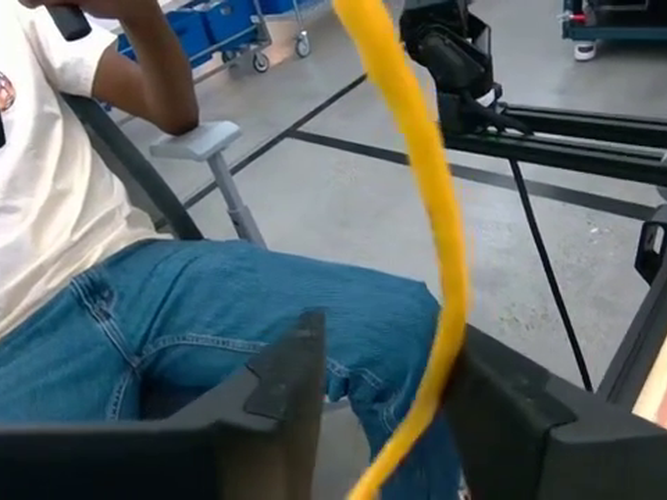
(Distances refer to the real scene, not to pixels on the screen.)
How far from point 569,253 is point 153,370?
117.8 cm

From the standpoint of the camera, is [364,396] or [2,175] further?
[2,175]

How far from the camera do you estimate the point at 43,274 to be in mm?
669

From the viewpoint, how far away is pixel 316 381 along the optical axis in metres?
0.09

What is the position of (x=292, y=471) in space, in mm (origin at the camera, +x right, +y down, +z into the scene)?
(-6, 33, 68)

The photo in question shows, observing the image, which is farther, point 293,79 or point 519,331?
point 293,79

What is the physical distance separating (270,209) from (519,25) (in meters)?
1.90

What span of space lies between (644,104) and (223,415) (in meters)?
2.15

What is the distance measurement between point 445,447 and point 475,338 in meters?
0.46

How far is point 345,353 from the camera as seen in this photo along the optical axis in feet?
1.59

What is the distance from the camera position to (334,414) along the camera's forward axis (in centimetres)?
112.9

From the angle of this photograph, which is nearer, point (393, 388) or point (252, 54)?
point (393, 388)

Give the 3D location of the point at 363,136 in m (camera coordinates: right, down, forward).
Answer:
(0.148, -0.555, 2.217)

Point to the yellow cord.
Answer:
(432, 207)

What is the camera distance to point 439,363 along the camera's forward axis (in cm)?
9.4

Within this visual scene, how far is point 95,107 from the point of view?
0.83 m

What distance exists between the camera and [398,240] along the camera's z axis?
158.2cm

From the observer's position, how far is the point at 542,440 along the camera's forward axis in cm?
6.0
